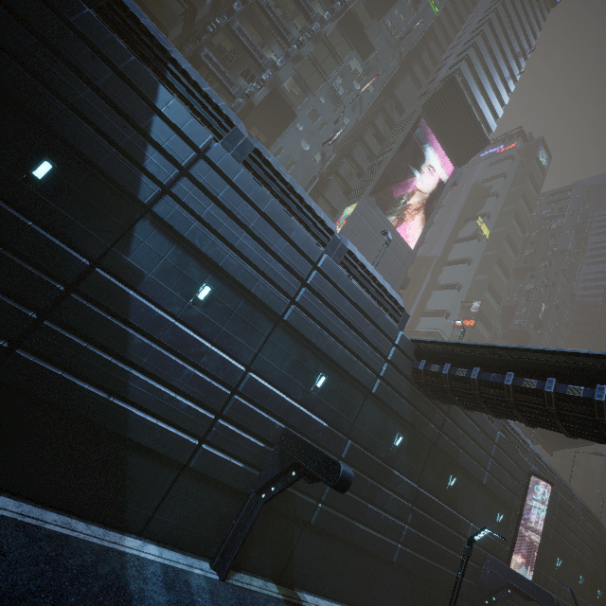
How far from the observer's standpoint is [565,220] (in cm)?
7012

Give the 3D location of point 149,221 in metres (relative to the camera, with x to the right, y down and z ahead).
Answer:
(-4.99, -2.66, 9.83)

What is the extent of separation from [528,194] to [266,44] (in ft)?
204

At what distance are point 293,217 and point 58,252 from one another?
8.18m

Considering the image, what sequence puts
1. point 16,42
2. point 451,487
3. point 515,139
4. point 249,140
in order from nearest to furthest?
point 16,42
point 249,140
point 451,487
point 515,139

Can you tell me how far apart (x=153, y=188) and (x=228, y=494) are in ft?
35.5

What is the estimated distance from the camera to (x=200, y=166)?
10547 millimetres

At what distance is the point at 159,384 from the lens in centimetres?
969

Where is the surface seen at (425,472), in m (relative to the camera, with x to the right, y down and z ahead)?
(6.75, 9.35, 16.67)

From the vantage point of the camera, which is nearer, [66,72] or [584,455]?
[66,72]

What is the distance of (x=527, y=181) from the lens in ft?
207

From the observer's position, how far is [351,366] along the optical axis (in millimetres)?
13867

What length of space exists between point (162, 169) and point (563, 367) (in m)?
15.5

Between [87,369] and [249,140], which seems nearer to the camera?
[87,369]

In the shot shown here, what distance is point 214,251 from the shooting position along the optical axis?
10703 mm

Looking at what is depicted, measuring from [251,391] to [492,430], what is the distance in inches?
701

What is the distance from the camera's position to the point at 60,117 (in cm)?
852

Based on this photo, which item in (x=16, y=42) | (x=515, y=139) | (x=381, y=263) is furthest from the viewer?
(x=515, y=139)

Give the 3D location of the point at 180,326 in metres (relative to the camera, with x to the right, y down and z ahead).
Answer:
(-4.06, 0.77, 10.04)

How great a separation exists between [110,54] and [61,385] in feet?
32.5

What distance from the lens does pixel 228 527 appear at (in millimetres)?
10836

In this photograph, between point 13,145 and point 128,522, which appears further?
point 128,522

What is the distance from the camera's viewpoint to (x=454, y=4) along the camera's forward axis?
4584 centimetres
